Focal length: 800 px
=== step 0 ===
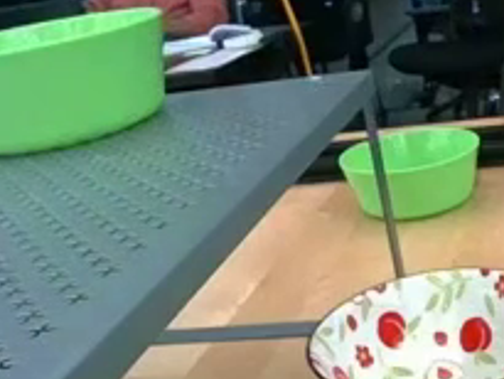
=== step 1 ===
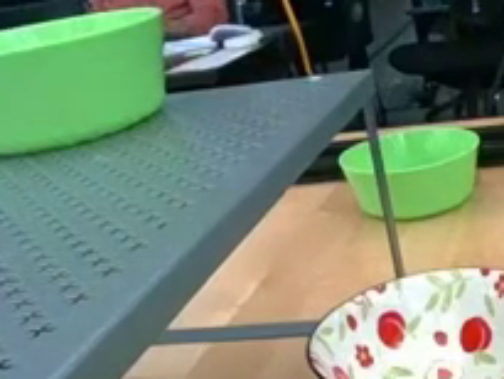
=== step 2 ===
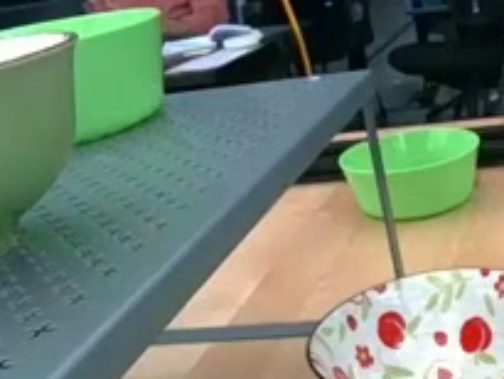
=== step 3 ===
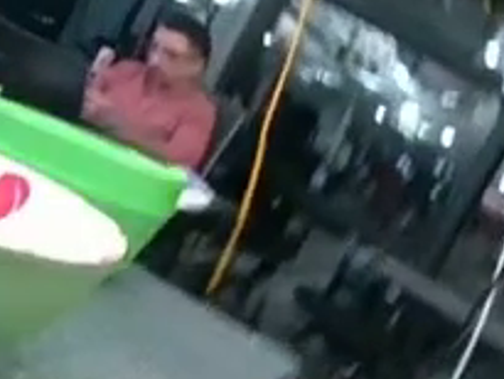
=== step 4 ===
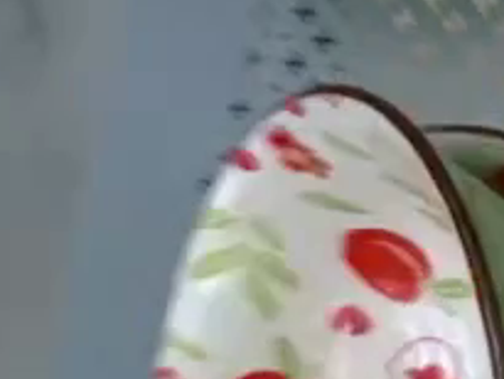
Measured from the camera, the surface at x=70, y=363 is 0.268 m away.
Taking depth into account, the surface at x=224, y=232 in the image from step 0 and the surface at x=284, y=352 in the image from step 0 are 0.254 m apart.
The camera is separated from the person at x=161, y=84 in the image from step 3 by 2.281 m.
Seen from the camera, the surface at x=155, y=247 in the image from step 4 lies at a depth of 0.264 m.
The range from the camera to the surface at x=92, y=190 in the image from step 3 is 0.402 m.
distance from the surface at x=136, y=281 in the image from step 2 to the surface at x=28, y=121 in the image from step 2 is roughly 0.053 m
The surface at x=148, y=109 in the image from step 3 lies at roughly 2.272 m from the camera.
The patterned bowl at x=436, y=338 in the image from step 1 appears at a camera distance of 0.410 m.
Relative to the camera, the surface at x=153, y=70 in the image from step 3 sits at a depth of 2.280 m.
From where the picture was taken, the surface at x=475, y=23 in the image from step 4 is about 0.227 m away.
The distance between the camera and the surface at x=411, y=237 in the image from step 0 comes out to 0.616 m.
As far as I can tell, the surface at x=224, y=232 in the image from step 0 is 0.256 m from the camera.
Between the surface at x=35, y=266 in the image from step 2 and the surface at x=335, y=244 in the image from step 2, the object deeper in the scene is the surface at x=335, y=244 in the image from step 2.
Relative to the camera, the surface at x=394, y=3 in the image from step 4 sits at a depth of 0.241 m.
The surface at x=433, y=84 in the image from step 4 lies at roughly 0.230 m from the camera.
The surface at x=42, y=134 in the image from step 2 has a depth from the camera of 0.244 m.
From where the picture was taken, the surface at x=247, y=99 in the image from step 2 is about 0.432 m away.
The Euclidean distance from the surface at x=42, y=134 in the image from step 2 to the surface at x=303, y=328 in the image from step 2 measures 0.302 m.
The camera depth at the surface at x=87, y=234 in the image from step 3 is 0.308 m.
